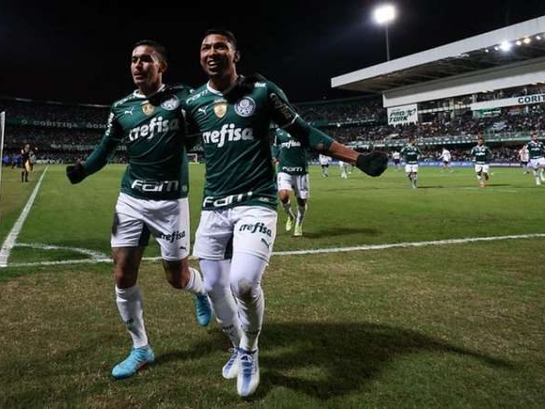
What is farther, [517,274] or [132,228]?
[517,274]

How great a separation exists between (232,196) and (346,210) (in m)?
10.7

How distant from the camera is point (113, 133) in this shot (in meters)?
3.98

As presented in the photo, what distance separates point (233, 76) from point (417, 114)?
2770 inches

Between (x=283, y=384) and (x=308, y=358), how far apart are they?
45 cm

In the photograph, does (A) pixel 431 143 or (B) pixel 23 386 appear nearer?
(B) pixel 23 386

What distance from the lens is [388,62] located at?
61507 millimetres

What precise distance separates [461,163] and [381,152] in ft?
179

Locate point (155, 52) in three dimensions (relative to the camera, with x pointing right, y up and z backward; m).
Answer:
(-1.02, 1.33, -3.83)

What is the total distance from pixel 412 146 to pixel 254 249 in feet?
69.1

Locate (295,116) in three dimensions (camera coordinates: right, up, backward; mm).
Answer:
(174, 687, -3491)

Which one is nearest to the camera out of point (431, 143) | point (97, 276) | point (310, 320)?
point (310, 320)

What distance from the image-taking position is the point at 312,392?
3.10m

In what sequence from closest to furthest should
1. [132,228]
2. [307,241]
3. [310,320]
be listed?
1. [132,228]
2. [310,320]
3. [307,241]

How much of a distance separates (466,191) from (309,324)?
17.4 meters

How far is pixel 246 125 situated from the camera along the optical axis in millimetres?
3434

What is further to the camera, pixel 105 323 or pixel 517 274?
pixel 517 274

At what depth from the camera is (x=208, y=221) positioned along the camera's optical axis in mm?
3412

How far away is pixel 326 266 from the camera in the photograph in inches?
263

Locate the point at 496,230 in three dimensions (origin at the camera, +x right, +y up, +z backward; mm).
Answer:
(4703, -554, -9781)

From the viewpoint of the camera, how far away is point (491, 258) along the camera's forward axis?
719cm

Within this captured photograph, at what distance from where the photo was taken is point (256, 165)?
11.3 feet

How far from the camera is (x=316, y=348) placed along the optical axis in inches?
151
